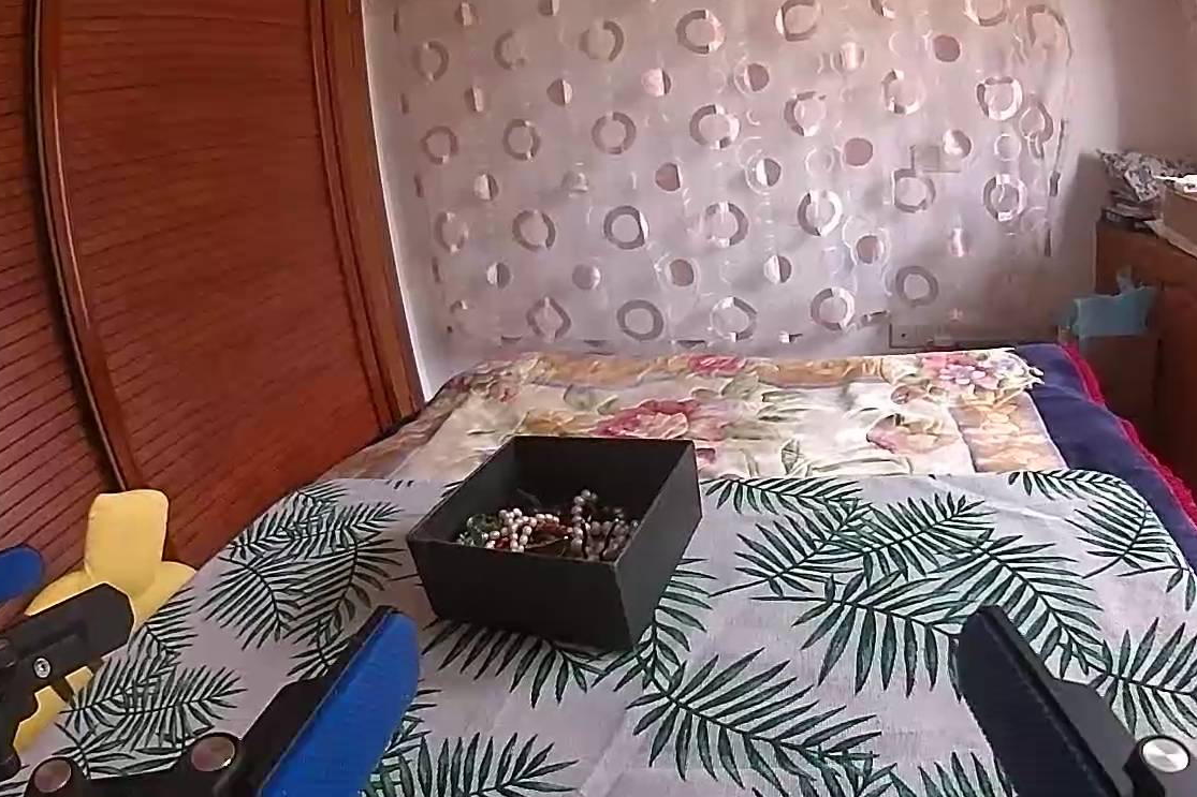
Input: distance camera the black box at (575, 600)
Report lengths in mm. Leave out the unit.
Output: 313
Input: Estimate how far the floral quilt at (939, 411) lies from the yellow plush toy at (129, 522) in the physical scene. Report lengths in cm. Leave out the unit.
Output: 130.5
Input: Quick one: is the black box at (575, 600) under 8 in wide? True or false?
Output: true
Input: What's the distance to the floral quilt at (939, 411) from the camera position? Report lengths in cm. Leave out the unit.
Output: 121.5
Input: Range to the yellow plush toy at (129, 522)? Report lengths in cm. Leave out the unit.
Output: 52.7
